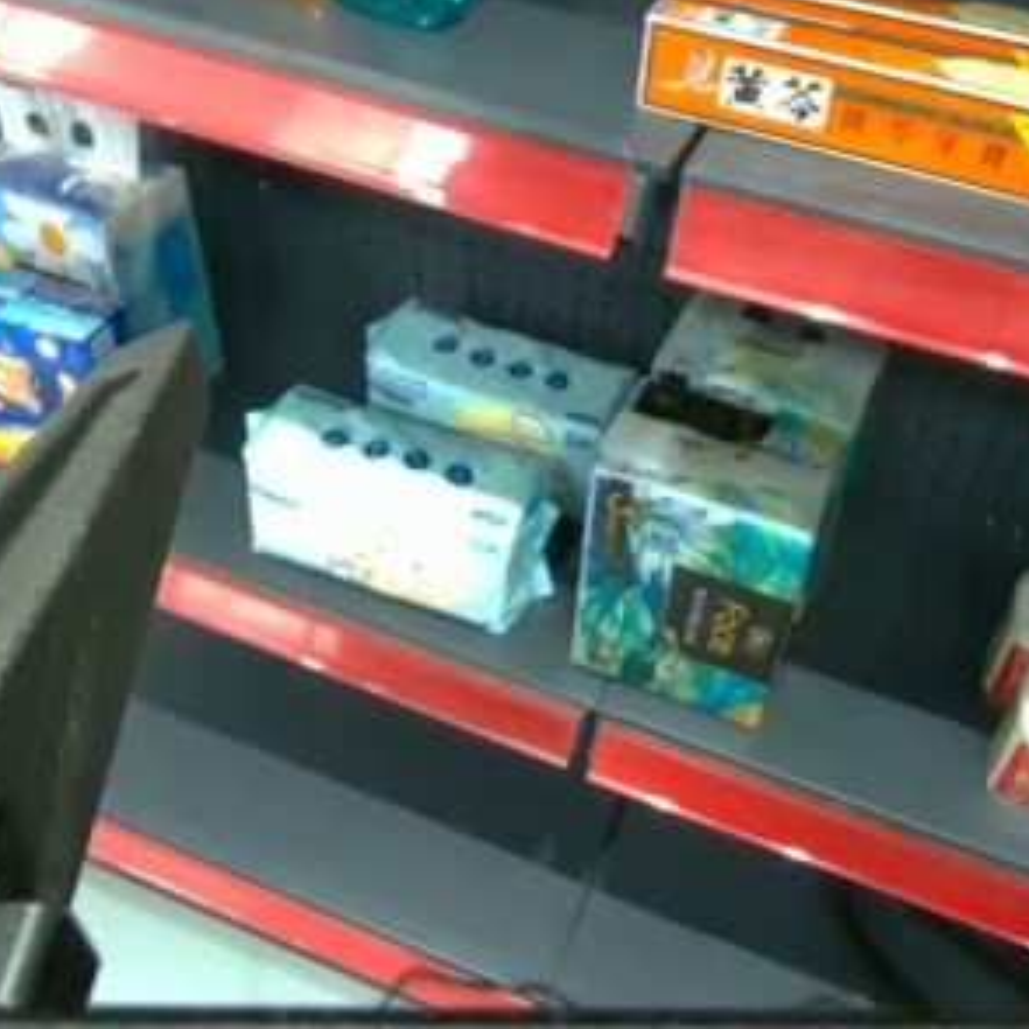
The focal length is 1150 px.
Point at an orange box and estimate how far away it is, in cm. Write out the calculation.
Position in the image: (820, 85)
Endpoints: (842, 157), (870, 37)
Span in the image = √((870 - 842)² + (157 - 37)²) = 123 px
Real span ≈ 5.1 cm
Depth = focal length · real span / span in the image = 1150 · 5.1 / 123 = 47.7 cm
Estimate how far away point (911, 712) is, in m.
0.764
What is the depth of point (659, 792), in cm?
72.8
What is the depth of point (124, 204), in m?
0.791
